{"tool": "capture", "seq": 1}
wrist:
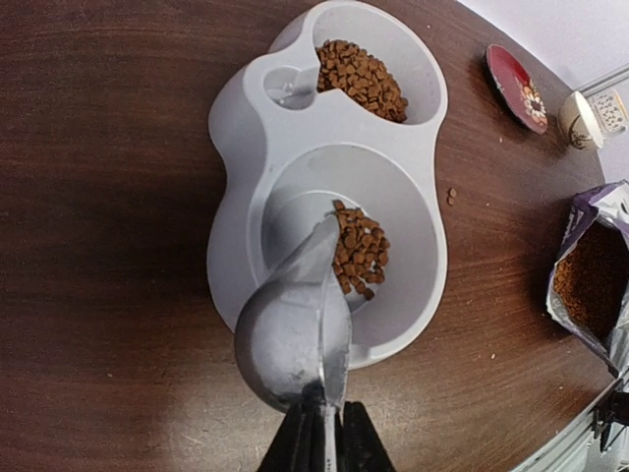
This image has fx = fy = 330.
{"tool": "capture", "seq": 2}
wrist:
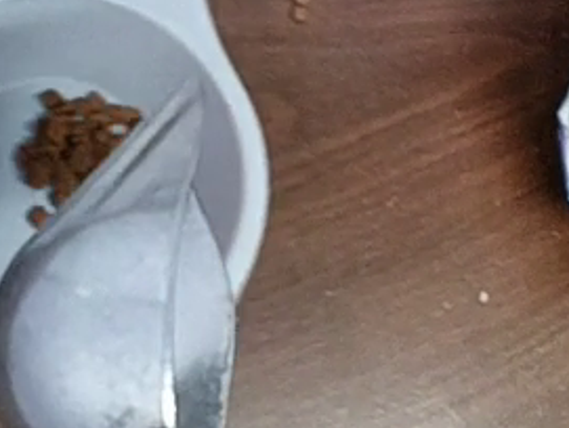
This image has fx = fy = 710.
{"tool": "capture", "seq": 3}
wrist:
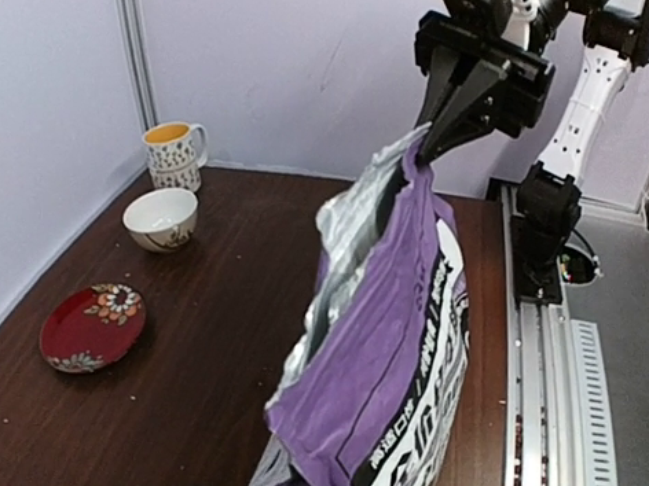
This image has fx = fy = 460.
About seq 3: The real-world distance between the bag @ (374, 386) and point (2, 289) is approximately 682 mm.
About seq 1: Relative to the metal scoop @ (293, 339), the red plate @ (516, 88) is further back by 328 mm.
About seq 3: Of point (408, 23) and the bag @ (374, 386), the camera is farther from point (408, 23).
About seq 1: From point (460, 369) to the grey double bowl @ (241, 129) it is 269 mm.
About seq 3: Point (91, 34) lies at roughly 722 mm from the camera.
